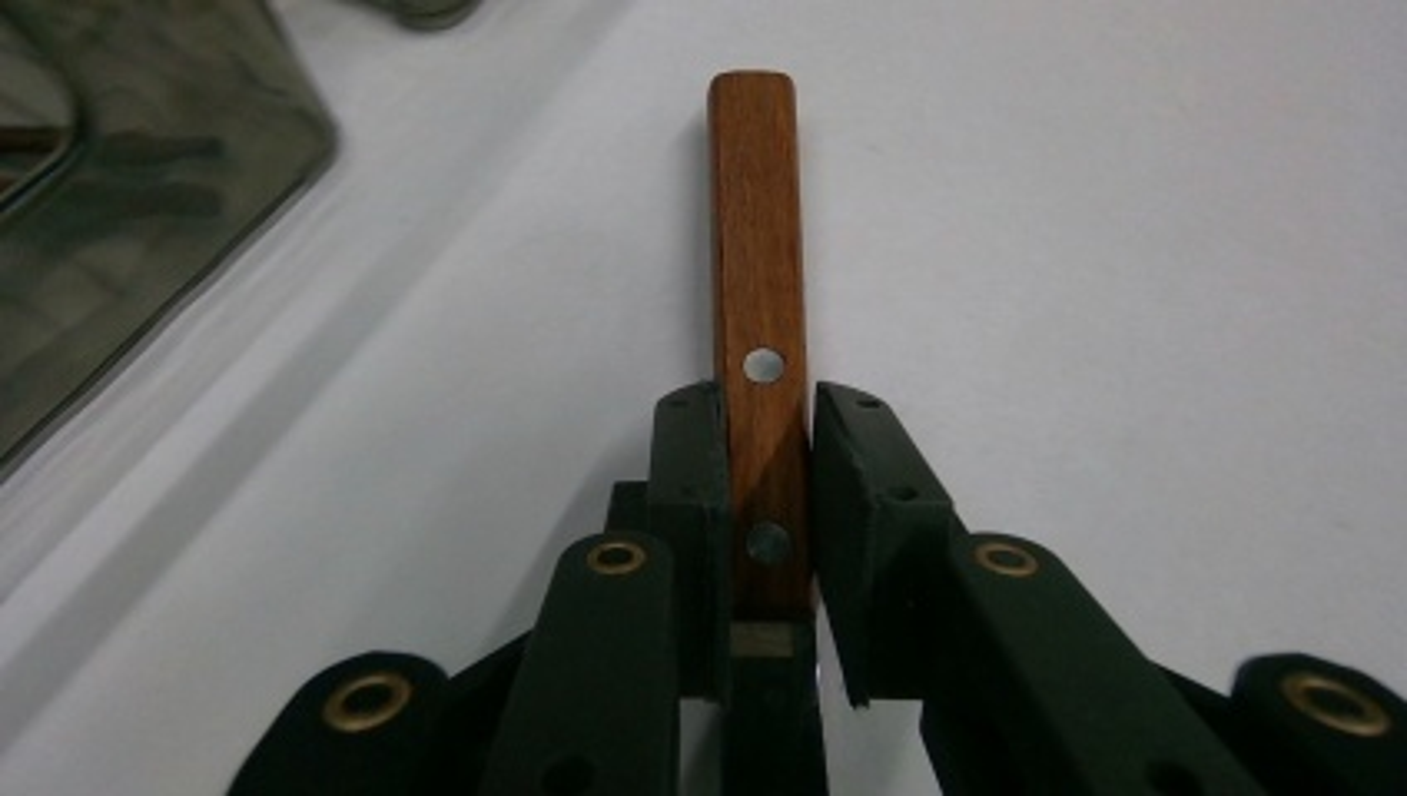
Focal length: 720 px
**Question:** will need to grip the wooden handle at column 758, row 320, how wide is it
Tell me briefly.
**Answer:** About 0.012 m across.

**Question:** From this vantage point, how far off is the wooden handle at column 758, row 320? Tell me briefly.
**Answer:** Depth: 0.099 m.

